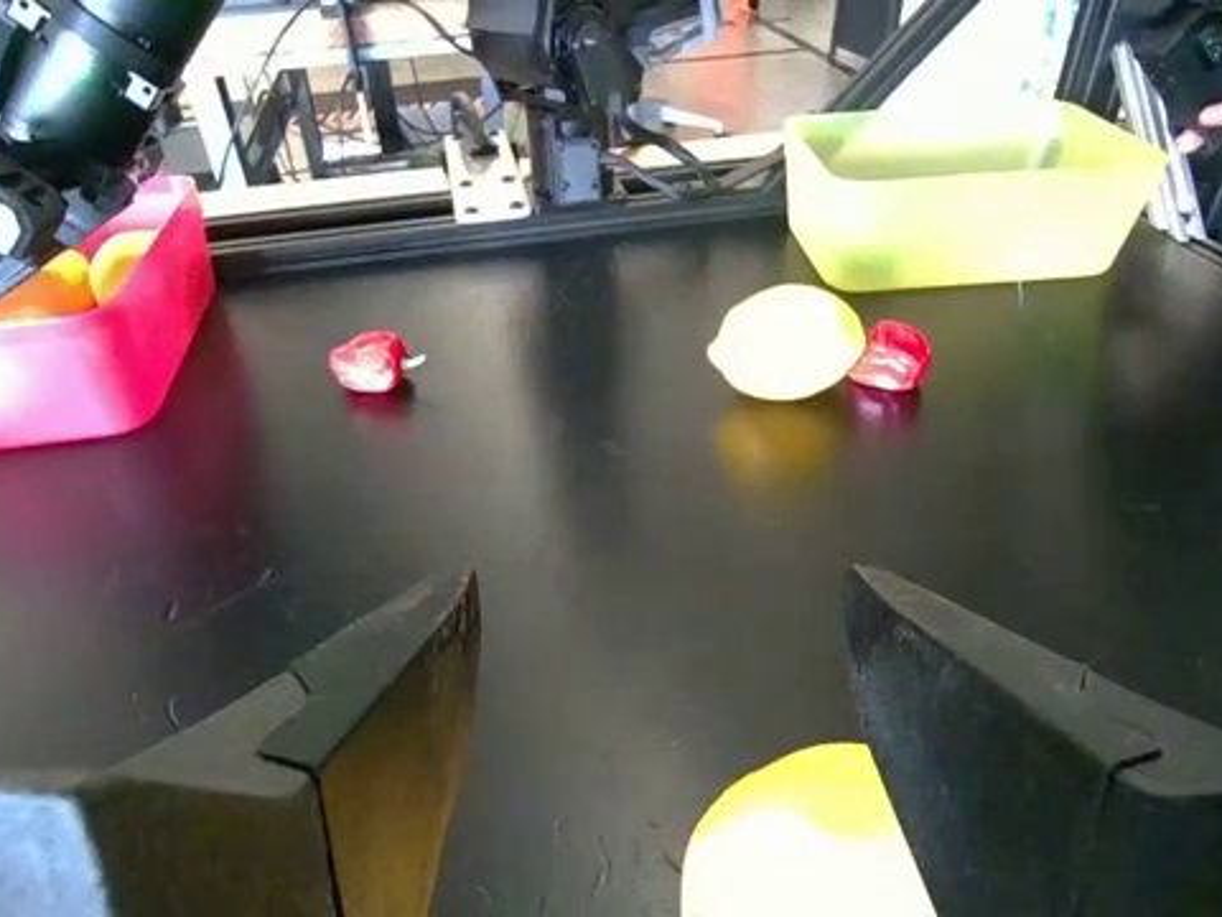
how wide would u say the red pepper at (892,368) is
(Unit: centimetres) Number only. 3.1
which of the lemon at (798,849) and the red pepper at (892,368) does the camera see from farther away red pepper
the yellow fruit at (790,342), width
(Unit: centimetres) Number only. 6.4
